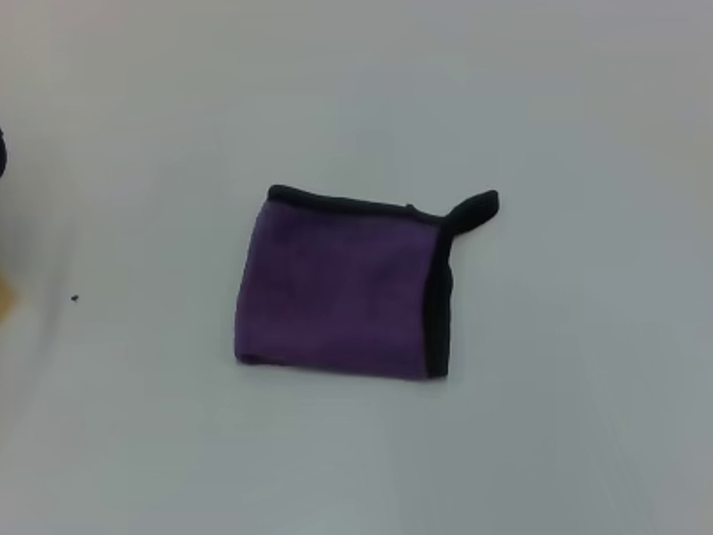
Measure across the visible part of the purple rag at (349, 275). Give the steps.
Physical size ≈ 11.3 cm
Endpoints: (246, 265), (452, 285)
Size in pixels = sqrt((452 - 246)^2 + (285 - 265)^2) = 207 px
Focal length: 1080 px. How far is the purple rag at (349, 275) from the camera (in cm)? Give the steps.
Depth = focal length * physical size / size in pixels = 1080 * 11.3 / 207 = 59.0 cm
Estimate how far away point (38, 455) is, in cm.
54.4
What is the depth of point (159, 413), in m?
0.558
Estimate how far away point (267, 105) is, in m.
0.677
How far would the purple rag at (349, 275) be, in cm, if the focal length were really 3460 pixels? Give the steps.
Depth = focal length * physical size / size in pixels = 3460 * 11.3 / 207 = 188.9 cm
